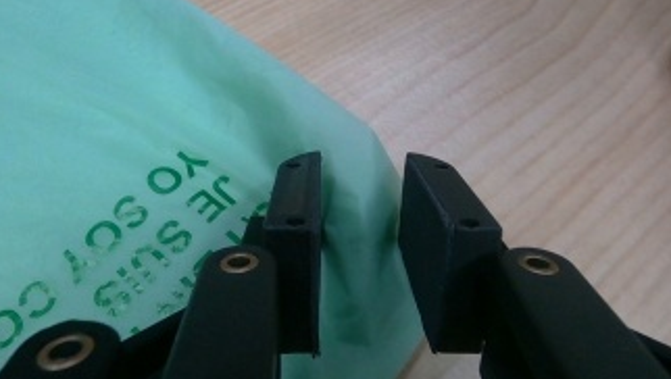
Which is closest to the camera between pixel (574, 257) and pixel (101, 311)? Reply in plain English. Going with pixel (101, 311).
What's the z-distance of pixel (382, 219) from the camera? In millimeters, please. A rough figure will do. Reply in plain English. Its depth is about 100 mm.
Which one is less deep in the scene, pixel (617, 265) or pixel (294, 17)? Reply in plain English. Pixel (617, 265), I think.
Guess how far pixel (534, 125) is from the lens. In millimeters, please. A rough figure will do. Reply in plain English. Estimated at 128 mm.
